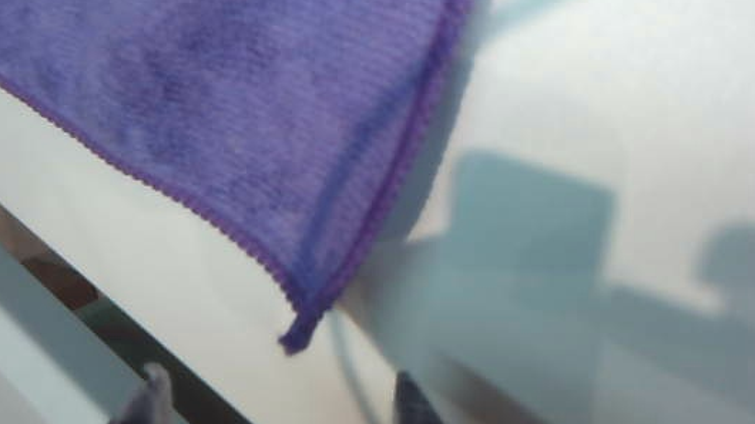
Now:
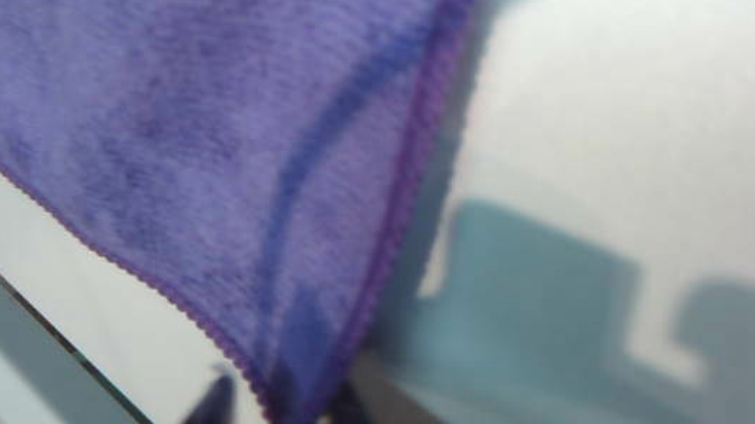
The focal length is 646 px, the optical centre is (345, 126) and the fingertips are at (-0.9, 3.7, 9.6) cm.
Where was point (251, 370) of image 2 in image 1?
[274, 263]
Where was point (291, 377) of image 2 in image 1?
[314, 263]
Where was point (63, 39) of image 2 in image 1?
out of view
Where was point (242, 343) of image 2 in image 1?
[266, 241]
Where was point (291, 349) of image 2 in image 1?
[315, 238]
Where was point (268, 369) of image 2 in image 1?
[291, 259]
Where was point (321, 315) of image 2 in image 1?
[347, 199]
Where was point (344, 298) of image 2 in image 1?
[371, 180]
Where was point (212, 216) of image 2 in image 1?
[243, 125]
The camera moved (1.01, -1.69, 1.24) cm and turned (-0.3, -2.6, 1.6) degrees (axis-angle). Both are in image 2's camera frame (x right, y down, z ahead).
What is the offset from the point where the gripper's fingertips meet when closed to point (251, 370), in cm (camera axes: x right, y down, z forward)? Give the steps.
Match in image 1: (274, 263)
Lens distortion: small
Corrected for the turn = (274, 263) rotated by (0.3, 2.6, -1.6) degrees = (307, 260)
Parallax in y = 260 - 370 = -110 px
Pixels from centre = 260 - 126 = 134 px
Depth = (focal length * move down - pixels from centre * move ahead) / parallax = (646 * (-1.69) - 134 * 1.24) / (-110) = (-1091.74 - 166.16) / (-110) = -1257.9 / (-110) = 11.4 cm
Right of the camera = (x - centre x) * depth / focal length = (251 - 345) * 11.4 / 646 = -1.7 cm
Down from the camera = (y - centre y) * depth / focal length = (370 - 126) * 11.4 / 646 = 4.3 cm
Offset = (right, down, depth) - fingertips = (-1.7, 4.3, 11.4) - (-0.9, 3.7, 9.6) = (-0.8, 0.6, 1.8) cm
Would closing now pinch that exact spot? maybe
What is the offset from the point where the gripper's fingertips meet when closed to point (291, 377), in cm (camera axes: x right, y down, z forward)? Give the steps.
Match in image 1: (314, 263)
Lens distortion: small
Corrected for the turn = (314, 263) rotated by (0.3, 2.6, -1.6) degrees = (347, 260)
Parallax in y = 260 - 377 = -117 px
Pixels from centre = 260 - 126 = 134 px
Depth = (focal length * move down - pixels from centre * move ahead) / parallax = (646 * (-1.69) - 134 * 1.24) / (-117) = (-1091.74 - 166.16) / (-117) = -1257.9 / (-117) = 10.8 cm
Right of the camera = (x - centre x) * depth / focal length = (291 - 345) * 10.8 / 646 = -0.9 cm
Down from the camera = (y - centre y) * depth / focal length = (377 - 126) * 10.8 / 646 = 4.2 cm
Offset = (right, down, depth) - fingertips = (-0.9, 4.2, 10.8) - (-0.9, 3.7, 9.6) = (0.0, 0.5, 1.2) cm
Would closing now pinch that exact spot? maybe
